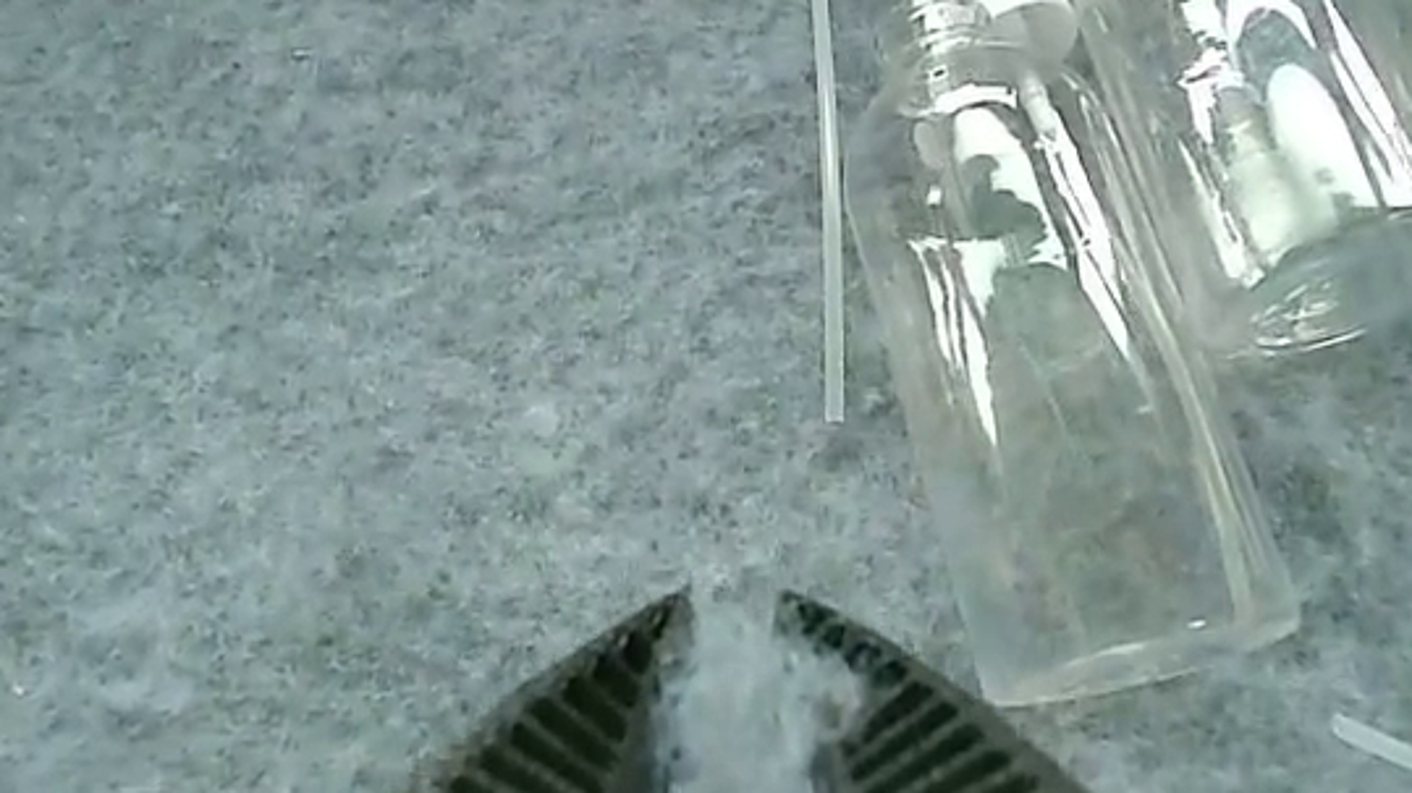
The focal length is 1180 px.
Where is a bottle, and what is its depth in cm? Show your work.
Position in the image: (1098, 519)
Opposite edges: (894, 373), (1157, 294)
Size in pixels = sqrt((1157 - 894)^2 + (373 - 294)^2) = 275 px
Physical size: about 4.6 cm
Depth = focal length * physical size / size in pixels = 1180 * 4.6 / 275 = 19.7 cm
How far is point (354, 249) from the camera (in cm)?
20.3
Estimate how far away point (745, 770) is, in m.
0.17
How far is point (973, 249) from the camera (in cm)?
20.0
